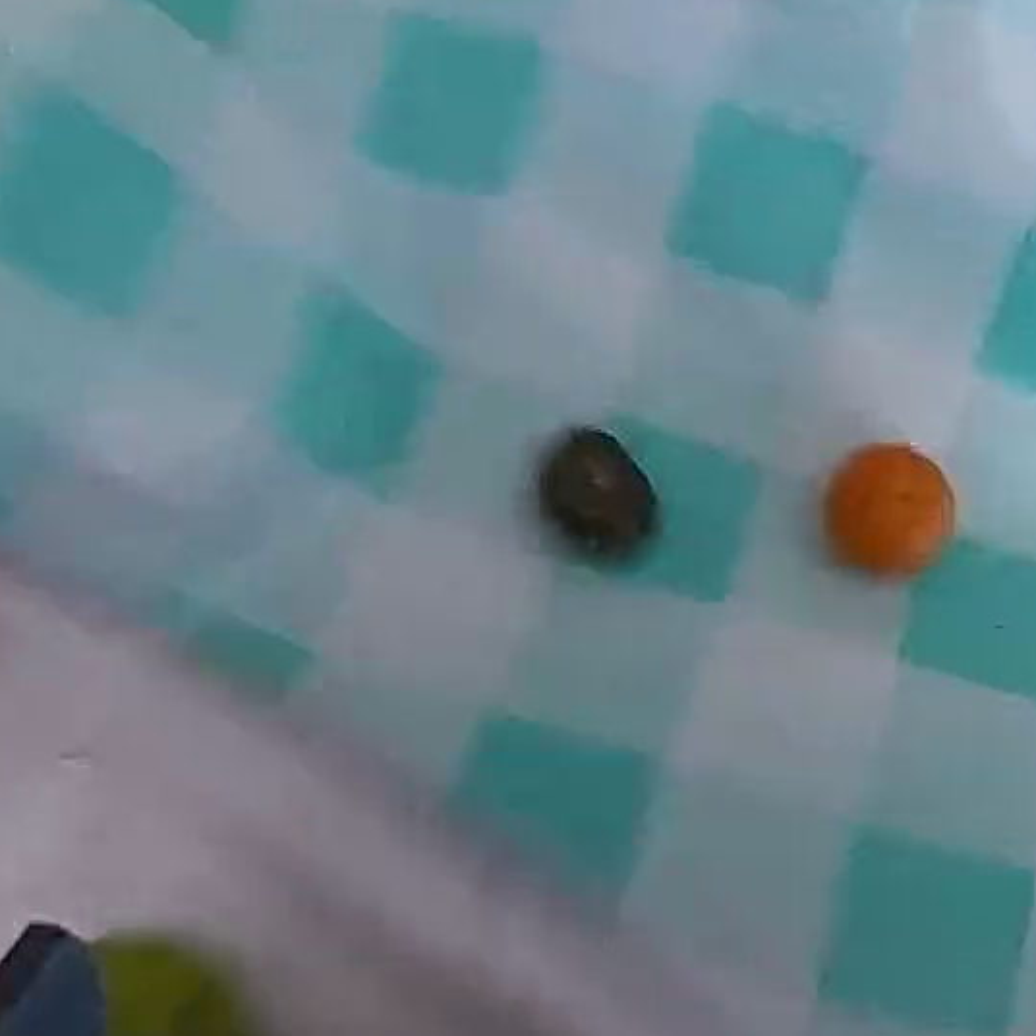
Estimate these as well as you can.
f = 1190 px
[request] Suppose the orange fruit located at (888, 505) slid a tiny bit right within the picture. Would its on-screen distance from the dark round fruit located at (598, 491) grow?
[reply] yes
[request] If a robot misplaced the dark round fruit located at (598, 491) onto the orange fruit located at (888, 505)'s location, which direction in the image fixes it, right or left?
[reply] left
